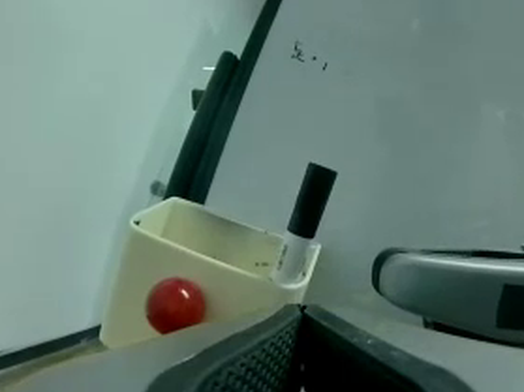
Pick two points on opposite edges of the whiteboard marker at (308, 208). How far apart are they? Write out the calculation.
True span ~ 7.0 cm
Opposite edges: (284, 283), (322, 168)
Span in the image = sqrt((322 - 284)**2 + (283 - 168)**2) = 121 px
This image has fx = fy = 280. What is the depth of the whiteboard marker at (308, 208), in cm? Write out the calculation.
Depth = focal length * true span / span in the image = 280 * 7.0 / 121 = 16.2 cm
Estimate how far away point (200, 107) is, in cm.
28.7
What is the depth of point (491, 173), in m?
0.264
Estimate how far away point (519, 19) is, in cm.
31.3
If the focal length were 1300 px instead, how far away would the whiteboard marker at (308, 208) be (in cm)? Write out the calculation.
Depth = focal length * true span / span in the image = 1300 * 7.0 / 121 = 75.2 cm
